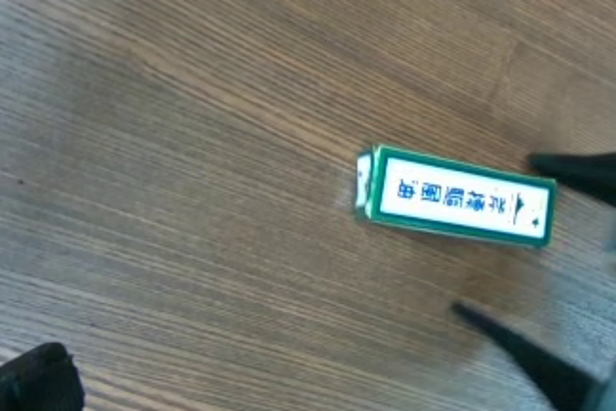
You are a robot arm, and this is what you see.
Where along the depth axis is the white printed label at pixel [436, 195], counting from the camera? Reply in plain English. The camera is separated from the white printed label at pixel [436, 195] by 27.5 cm.
How wide does the hand have to open to take the white printed label at pixel [436, 195]? Reply in plain English. The white printed label at pixel [436, 195] is roughly 2.3 cm across.
